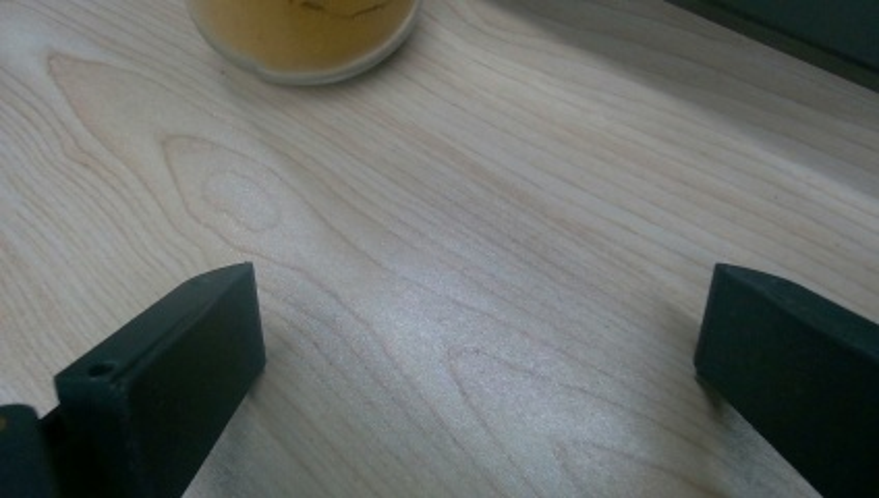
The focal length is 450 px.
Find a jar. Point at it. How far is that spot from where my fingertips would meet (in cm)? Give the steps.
Where the fingertips would meet: at (473, 283), depth ≈ 11.2 cm
Jar: at (305, 42), depth ≈ 10.8 cm
Forward = object depth − fingertip depth = 10.8 − 11.2 = -0.4 cm
Right of the fingertips ≈ -4.1 cm
Down from the fingertips ≈ -5.8 cm
Straight-line distance = √(forward² + right² + down²) = √((-0.4)² + (-4.1)² + (-5.8)²) = 7.1 cm
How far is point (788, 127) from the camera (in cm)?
11.9
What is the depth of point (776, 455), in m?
0.084
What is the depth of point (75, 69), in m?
0.131
